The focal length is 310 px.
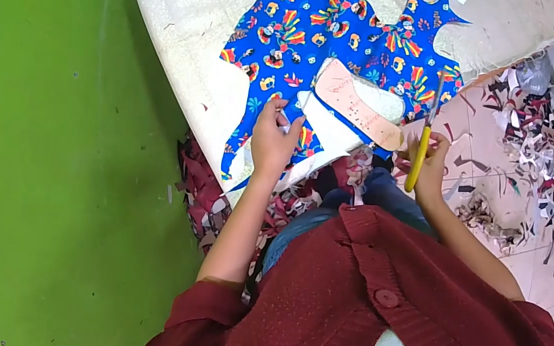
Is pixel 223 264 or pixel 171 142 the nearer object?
pixel 223 264

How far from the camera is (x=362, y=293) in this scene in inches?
8.97

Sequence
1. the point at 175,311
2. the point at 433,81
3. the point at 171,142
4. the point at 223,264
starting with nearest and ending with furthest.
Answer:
1. the point at 175,311
2. the point at 223,264
3. the point at 433,81
4. the point at 171,142

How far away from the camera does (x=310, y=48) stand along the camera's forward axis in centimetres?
48.7

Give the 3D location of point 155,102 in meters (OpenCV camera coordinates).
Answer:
(-0.421, -0.238, 0.981)

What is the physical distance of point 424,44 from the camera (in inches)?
17.98

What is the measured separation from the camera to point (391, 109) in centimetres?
47.1

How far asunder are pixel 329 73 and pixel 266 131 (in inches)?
5.90

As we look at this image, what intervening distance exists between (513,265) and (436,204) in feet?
4.064

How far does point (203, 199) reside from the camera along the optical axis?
46.21 inches

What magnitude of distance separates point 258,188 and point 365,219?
0.148m

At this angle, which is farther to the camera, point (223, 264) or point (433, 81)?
point (433, 81)

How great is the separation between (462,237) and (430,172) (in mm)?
108

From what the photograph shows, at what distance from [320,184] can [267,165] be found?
80.4 centimetres

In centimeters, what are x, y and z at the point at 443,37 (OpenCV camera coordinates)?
(29.0, -24.6, 45.4)

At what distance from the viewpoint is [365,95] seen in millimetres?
479

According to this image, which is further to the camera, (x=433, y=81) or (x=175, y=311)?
(x=433, y=81)

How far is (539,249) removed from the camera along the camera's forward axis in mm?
1054

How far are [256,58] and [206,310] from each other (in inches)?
15.57

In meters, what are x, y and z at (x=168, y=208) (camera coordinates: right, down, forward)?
(-0.381, 0.123, 1.028)

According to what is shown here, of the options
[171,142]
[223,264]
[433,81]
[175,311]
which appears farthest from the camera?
[171,142]

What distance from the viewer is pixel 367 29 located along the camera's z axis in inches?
18.37

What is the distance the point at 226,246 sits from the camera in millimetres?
385
